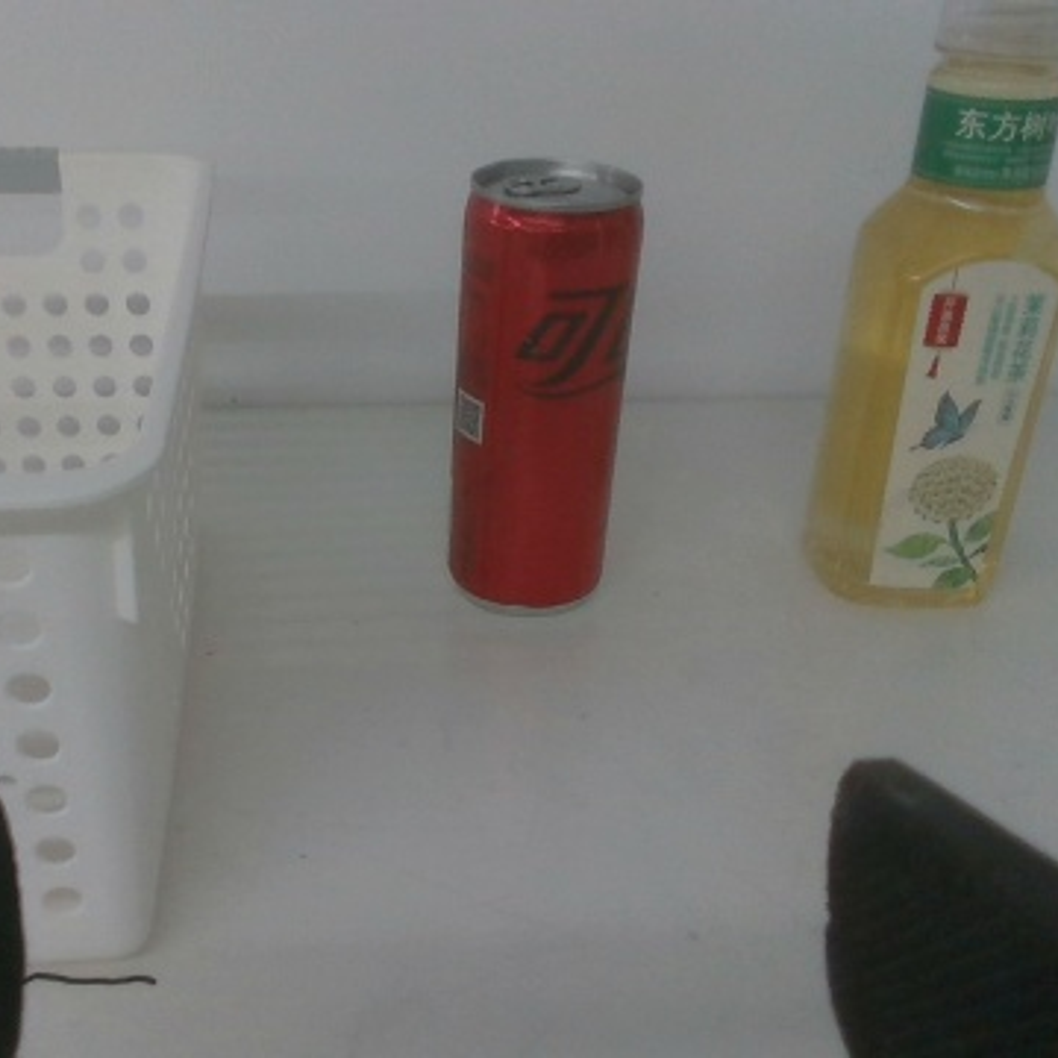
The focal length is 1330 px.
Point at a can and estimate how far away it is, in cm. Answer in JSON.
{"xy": [545, 383], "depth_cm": 41.4}
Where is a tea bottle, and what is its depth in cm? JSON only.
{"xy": [941, 351], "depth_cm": 42.0}
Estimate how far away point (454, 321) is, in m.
0.613
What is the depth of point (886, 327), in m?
0.428
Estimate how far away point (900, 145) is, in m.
0.576
